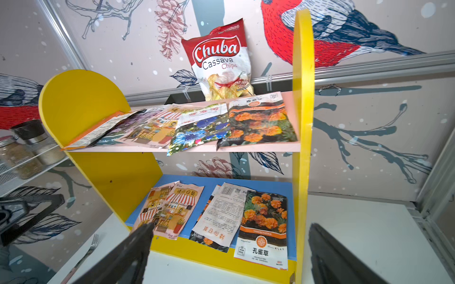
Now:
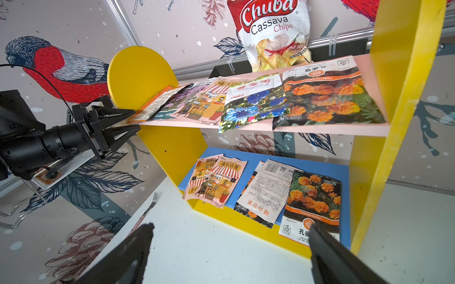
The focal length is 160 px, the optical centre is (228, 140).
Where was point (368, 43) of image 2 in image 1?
[292, 83]
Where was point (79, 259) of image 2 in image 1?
out of view
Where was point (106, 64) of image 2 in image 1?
[41, 86]
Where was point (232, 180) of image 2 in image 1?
[188, 207]
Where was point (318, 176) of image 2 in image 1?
[268, 194]
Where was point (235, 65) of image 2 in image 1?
[190, 94]
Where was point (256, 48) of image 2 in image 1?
[207, 81]
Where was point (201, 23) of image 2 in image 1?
[157, 55]
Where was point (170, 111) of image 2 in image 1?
[116, 136]
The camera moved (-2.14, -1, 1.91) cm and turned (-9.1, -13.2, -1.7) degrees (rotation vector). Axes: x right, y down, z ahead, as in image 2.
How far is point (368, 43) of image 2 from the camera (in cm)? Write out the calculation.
Match in image 1: (292, 83)
Lens distortion: small, but non-square pixels can throw off triangulation
Estimated depth ≈ 32.8 cm
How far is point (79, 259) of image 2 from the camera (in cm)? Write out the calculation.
Match in image 1: out of view, so can't triangulate
Estimated depth ≈ 62.8 cm
